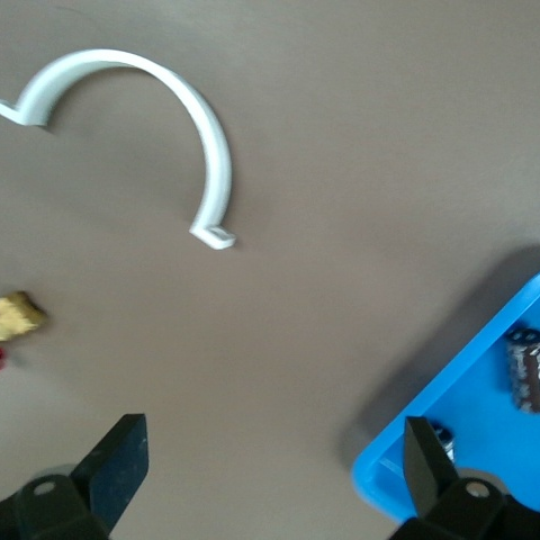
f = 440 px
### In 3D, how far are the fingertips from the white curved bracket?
roughly 298 millimetres

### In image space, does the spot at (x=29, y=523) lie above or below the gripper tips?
below

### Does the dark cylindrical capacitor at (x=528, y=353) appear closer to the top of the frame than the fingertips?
yes

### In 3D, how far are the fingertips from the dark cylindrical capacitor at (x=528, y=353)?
roughly 235 millimetres

